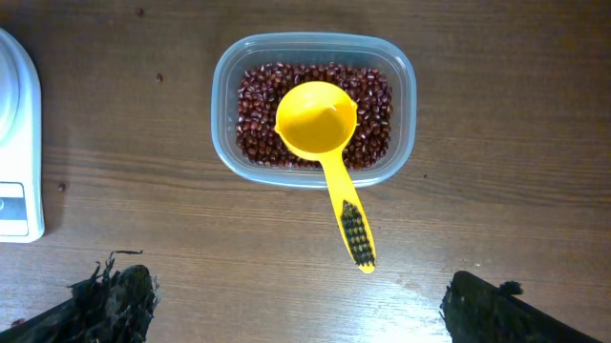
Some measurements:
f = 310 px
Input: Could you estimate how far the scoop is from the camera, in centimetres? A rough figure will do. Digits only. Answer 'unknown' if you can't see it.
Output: 26
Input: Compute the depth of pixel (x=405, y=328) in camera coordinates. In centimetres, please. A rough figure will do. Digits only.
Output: 32
